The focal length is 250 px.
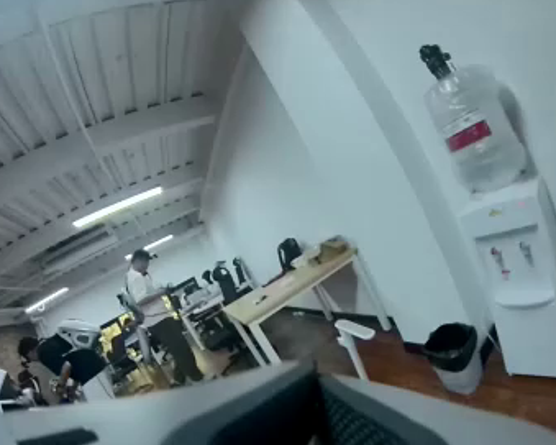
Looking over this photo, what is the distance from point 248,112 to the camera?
94.60 inches

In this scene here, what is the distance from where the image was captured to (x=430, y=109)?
809 mm

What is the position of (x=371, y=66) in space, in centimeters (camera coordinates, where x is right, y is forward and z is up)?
(46.6, 113.0, 83.3)

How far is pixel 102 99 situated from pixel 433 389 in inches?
139.08

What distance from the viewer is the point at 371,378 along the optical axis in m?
1.350

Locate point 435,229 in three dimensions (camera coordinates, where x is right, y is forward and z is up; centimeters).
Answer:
(71.4, 98.5, -2.4)

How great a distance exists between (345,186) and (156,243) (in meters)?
5.203

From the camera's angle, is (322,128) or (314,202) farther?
(314,202)

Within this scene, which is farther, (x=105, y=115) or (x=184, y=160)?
(x=184, y=160)

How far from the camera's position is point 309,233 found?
7.785ft

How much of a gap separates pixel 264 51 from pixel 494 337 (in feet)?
7.376

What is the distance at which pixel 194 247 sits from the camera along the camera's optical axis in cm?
577.9

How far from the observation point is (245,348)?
2.934 meters

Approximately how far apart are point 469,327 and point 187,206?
18.716 ft

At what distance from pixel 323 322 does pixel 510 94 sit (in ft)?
8.676

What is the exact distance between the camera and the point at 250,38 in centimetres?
154.7

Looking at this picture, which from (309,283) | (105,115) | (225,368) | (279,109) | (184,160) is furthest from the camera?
(184,160)

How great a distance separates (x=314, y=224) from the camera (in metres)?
2.232

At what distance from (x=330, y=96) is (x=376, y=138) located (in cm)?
35.0

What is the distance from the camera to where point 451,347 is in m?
0.992

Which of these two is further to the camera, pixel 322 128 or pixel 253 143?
pixel 253 143

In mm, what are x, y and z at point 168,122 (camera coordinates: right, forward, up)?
(-1235, 2614, 1106)

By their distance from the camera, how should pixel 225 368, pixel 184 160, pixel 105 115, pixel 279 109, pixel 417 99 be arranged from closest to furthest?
pixel 417 99 < pixel 279 109 < pixel 105 115 < pixel 225 368 < pixel 184 160
